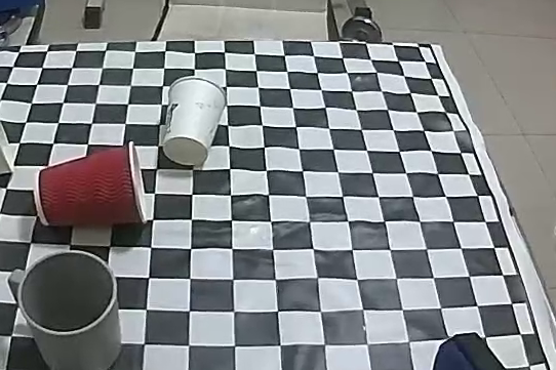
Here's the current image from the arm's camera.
real length of the red ribbed paper cup (mm) = 116
width of the red ribbed paper cup (mm) = 77
the red ribbed paper cup distance from lens (mm) = 645
